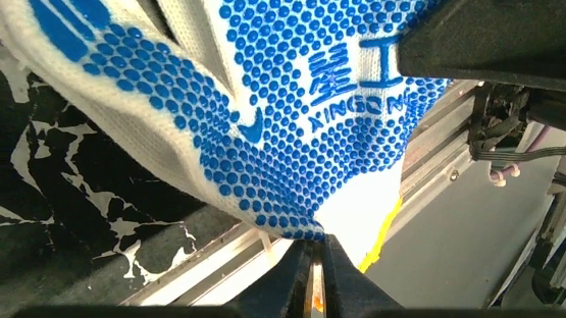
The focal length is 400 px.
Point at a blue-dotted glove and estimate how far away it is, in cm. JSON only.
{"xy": [289, 139], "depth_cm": 13.7}
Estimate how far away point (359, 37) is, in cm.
13.1
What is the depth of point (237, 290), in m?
0.194
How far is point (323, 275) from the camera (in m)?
0.104
